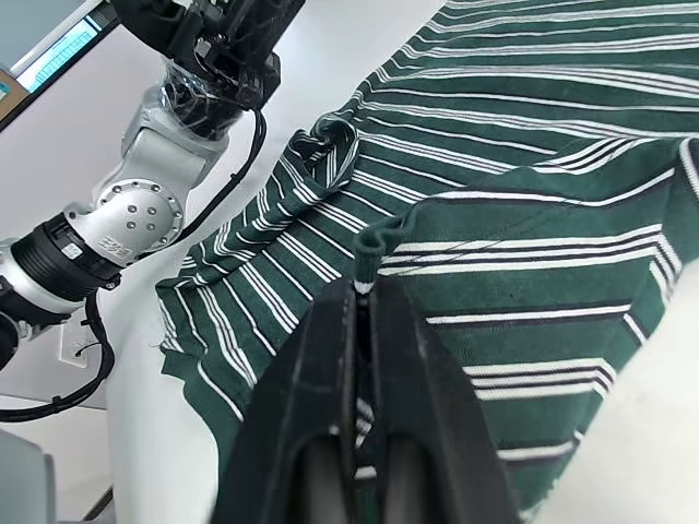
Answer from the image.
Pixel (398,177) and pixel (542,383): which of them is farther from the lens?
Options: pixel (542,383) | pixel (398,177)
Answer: pixel (398,177)
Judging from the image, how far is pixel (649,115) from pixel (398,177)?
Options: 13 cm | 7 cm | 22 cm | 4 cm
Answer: 13 cm
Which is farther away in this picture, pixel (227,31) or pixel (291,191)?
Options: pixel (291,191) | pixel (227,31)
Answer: pixel (291,191)
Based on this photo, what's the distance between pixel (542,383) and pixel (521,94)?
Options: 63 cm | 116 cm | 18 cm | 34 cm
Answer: 18 cm
